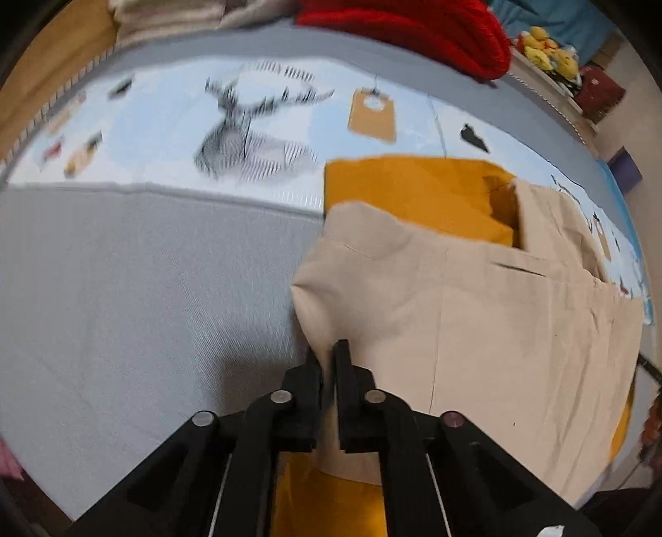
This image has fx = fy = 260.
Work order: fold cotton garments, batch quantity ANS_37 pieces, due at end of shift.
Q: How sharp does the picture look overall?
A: Slightly soft and a bit grainy.
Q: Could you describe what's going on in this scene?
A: A black two-fingered gripper reaches over a grey padded surface, with its tips at the edge of a beige and mustard cloth item. Behind the cloth is a pale printed strip showing an antlered deer and other small motifs. Further back are a red textile, some folded pale fabric and a cluster of yellow toys.
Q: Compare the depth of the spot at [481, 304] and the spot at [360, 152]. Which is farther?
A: The spot at [360, 152] is deeper.
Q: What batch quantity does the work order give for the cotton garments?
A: The work order gives a batch quantity of ANS_37 pieces.
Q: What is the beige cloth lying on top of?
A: It is lying on top of mustard-yellow fabric on a grey padded surface.
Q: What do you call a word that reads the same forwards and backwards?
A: A palindrome.
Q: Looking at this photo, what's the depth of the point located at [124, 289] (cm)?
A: Roughly 14.4 centimetres.
